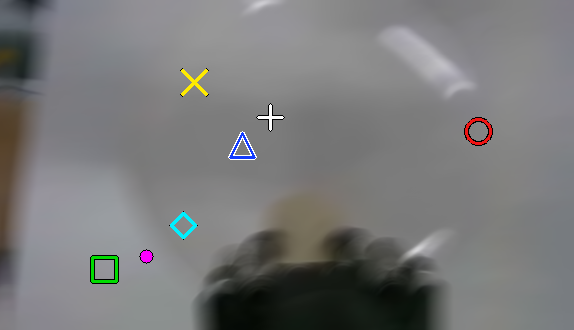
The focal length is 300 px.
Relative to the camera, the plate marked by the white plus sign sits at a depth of 11 in.
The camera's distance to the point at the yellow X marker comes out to 11 in.
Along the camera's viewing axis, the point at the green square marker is 11 in out.
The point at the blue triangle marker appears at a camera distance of 11 in.
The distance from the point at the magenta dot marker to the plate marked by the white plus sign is 7 in.
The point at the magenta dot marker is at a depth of 11 in.
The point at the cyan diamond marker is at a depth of 11 in.
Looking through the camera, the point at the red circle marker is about 12 in away.
